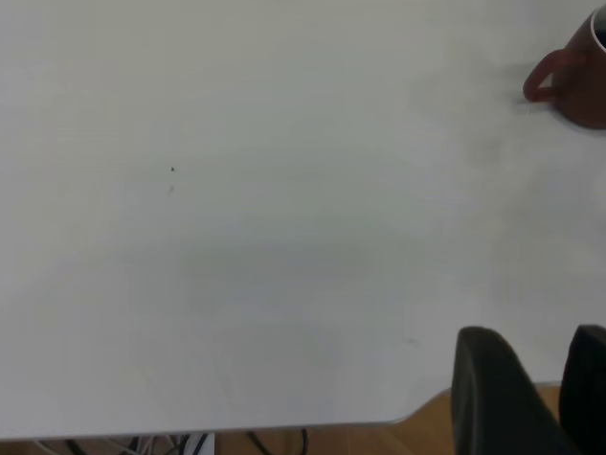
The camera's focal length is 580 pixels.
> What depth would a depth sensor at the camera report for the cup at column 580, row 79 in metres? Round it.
0.53
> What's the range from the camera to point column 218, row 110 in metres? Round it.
0.58
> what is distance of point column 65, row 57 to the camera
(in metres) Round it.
0.61
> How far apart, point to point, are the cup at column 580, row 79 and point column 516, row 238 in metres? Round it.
0.16
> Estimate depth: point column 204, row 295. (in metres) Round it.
0.49
